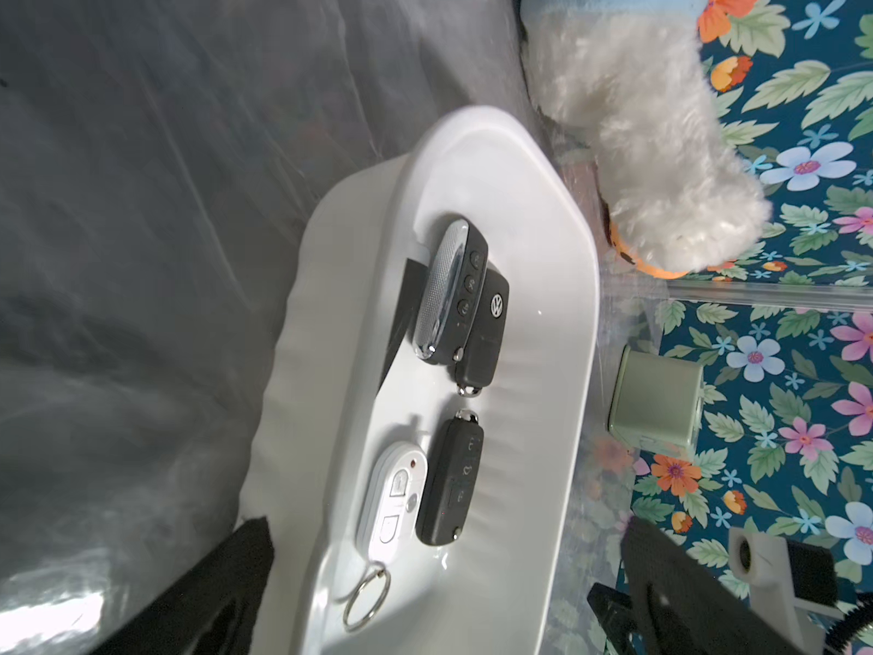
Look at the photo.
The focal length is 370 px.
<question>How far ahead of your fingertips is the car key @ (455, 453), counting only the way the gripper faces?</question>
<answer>The approach depth from the fingertips to the car key @ (455, 453) is about 0.081 metres.</answer>
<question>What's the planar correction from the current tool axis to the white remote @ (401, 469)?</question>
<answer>The sideways and vertical offset from the gripper's axis to the white remote @ (401, 469) is 0.025 metres to the left and 0.044 metres down.</answer>
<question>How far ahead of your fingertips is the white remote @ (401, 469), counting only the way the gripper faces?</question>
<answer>The approach depth from the fingertips to the white remote @ (401, 469) is about 0.063 metres.</answer>
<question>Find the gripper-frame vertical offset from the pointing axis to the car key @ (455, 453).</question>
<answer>The gripper's vertical error to the car key @ (455, 453), expressed in its own frame, is 0.053 metres down.</answer>
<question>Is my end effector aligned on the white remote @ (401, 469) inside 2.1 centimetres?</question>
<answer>no</answer>
